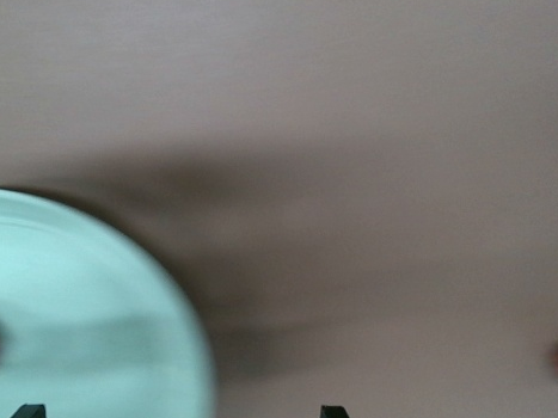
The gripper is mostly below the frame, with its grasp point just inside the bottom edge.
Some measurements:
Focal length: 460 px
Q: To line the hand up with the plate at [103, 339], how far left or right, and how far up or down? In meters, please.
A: 0.04 to the left and 0.01 up
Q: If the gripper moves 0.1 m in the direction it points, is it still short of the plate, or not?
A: no
